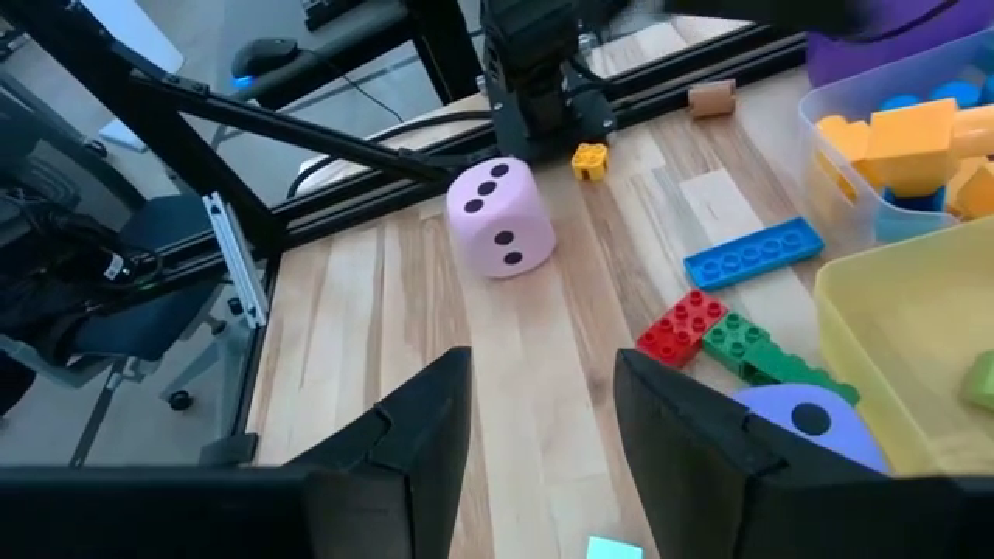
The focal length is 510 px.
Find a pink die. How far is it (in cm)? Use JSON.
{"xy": [500, 221], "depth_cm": 42.1}
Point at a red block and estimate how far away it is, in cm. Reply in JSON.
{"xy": [679, 328], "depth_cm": 36.8}
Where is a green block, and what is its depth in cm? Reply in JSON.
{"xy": [761, 356], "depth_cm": 32.5}
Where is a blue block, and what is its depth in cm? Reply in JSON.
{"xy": [754, 252], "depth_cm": 39.4}
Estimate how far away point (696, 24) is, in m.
0.61
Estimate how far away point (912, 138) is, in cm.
28.6
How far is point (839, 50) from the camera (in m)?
0.40
